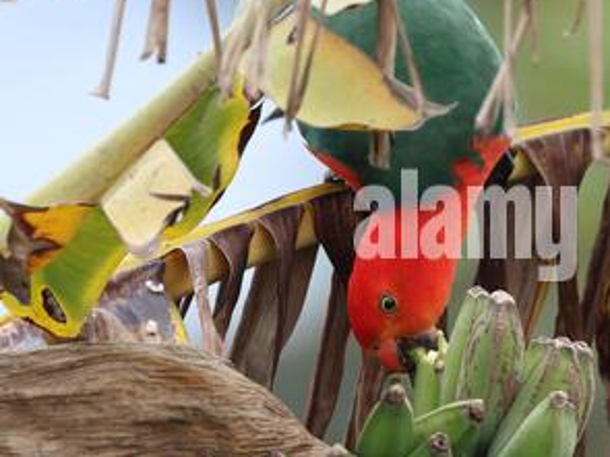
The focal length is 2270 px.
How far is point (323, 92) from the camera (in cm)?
84.0
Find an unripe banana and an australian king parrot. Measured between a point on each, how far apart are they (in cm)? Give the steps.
Unripe banana: at (493, 362), depth ≈ 91.3 cm
Australian king parrot: at (420, 158), depth ≈ 124.0 cm
Offset across the image ≈ 10.2 cm
Depth offset = 124.0 - 91.3 = 32.7 cm
Straight-line distance = √(offset across the image² + depth offset²) = √(10.2² + 32.7²) = 34.3 cm
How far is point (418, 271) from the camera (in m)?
1.20
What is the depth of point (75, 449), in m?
0.89
